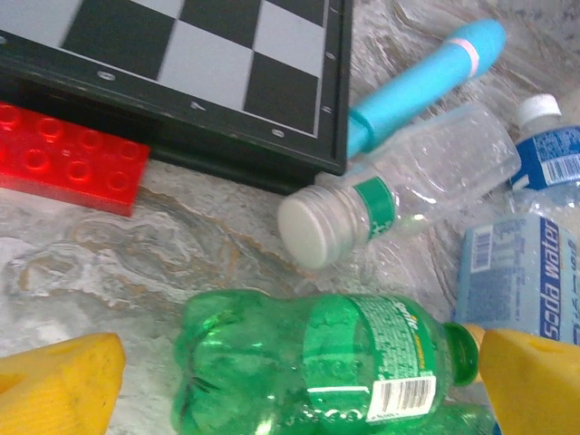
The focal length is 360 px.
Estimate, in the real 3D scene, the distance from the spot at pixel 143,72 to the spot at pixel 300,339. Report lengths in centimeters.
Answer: About 13.3 cm, straight-line.
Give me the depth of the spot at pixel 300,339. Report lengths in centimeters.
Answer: Close to 13.2 cm.
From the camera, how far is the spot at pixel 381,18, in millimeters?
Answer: It's 313 mm away.
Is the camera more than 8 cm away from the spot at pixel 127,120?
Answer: Yes
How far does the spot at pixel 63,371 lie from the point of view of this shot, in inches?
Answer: 2.9 in, roughly.
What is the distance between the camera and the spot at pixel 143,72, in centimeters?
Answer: I'd estimate 15.7 cm.
